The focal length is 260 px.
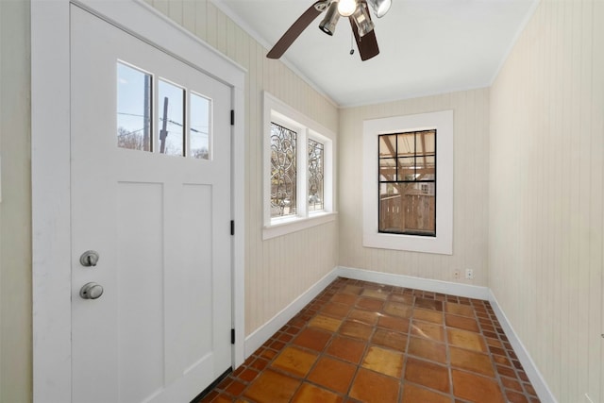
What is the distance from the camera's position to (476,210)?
3.23m

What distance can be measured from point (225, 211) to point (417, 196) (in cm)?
280

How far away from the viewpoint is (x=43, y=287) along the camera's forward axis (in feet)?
3.29

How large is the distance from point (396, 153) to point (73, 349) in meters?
3.76

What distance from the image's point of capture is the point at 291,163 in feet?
9.70

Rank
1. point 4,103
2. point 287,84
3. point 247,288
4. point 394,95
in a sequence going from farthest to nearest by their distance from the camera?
1. point 394,95
2. point 287,84
3. point 247,288
4. point 4,103

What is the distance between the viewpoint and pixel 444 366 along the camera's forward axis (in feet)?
6.49

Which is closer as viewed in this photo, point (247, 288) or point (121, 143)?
point (121, 143)

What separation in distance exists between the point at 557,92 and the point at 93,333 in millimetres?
2693

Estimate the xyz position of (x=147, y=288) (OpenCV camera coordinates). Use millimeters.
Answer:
(-819, 461, 1385)

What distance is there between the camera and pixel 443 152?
337 cm

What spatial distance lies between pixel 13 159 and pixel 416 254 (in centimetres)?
378

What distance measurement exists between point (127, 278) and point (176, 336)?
19.6 inches

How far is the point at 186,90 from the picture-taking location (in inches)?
61.7

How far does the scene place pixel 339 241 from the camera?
403 cm

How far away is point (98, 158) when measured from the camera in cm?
116

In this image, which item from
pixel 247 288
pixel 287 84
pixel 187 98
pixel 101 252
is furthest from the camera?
pixel 287 84

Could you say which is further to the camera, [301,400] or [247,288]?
[247,288]

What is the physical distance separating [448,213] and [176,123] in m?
3.27

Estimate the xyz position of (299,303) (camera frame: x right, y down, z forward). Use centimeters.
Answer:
(-3, 113, 289)

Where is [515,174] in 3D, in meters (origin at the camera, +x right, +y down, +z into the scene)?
(1.77, -0.23, 2.16)

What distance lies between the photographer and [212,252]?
5.80 ft
